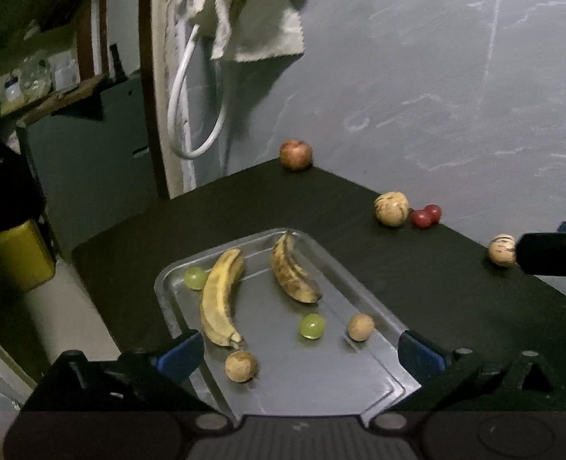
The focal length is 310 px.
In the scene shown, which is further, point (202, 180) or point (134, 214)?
point (134, 214)

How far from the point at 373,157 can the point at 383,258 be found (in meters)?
0.217

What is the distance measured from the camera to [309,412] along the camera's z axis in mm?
227

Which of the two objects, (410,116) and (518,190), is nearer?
(518,190)

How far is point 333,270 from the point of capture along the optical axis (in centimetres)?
35.6

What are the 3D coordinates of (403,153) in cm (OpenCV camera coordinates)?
(20.2, -13.3, 48.0)

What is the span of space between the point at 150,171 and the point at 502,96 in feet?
3.783

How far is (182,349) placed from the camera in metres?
0.121

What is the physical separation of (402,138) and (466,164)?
0.116m

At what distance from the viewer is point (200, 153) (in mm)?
689

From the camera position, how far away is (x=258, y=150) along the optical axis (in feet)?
2.409

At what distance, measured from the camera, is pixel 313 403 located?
23.4 cm

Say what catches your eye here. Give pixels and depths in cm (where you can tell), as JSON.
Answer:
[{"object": "yellow container", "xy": [22, 253]}, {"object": "metal tray", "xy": [380, 307], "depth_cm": 30.6}, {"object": "black table", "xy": [463, 303], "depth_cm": 33.0}, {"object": "grey wall", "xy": [463, 76], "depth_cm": 35.1}, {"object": "striped yellow fruit", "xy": [391, 208], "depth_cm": 42.6}, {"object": "red apple", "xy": [296, 155], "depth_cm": 57.1}]

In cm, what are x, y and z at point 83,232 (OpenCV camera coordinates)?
(-75.0, -1.0, 97.1)

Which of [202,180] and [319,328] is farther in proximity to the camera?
[202,180]

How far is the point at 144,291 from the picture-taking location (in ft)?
1.093

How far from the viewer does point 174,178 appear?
0.820 metres

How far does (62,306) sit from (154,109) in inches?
43.20
